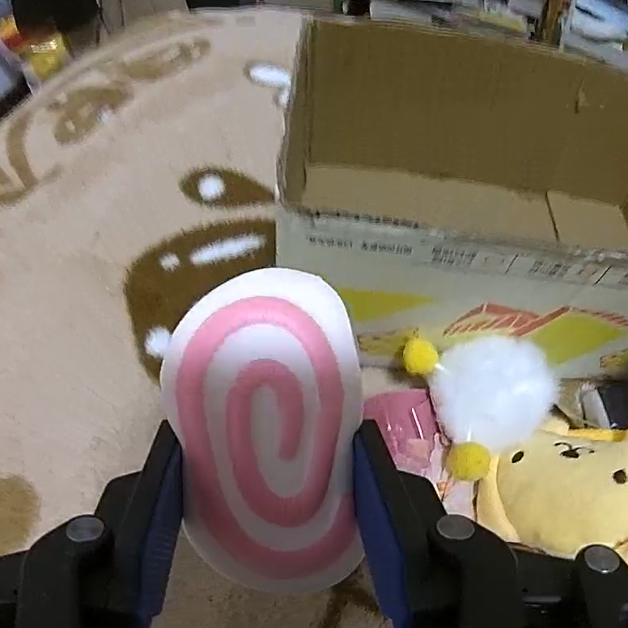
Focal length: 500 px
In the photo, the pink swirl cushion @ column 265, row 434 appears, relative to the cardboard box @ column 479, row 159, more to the left.
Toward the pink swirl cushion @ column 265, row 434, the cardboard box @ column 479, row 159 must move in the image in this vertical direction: down.
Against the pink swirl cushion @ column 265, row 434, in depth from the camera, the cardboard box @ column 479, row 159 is farther.
